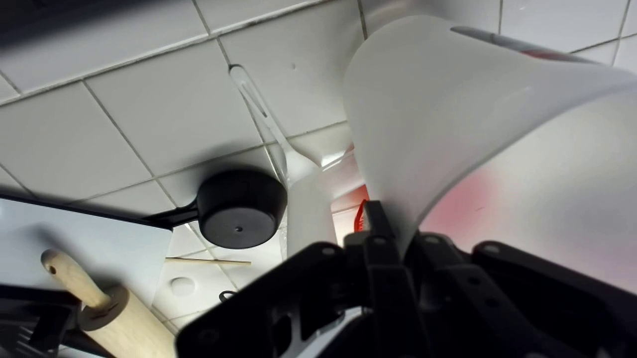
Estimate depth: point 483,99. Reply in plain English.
Roughly 14.0 cm.
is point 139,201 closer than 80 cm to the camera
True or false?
true
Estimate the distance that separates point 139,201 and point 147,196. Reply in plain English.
My estimate is 1.1 cm.
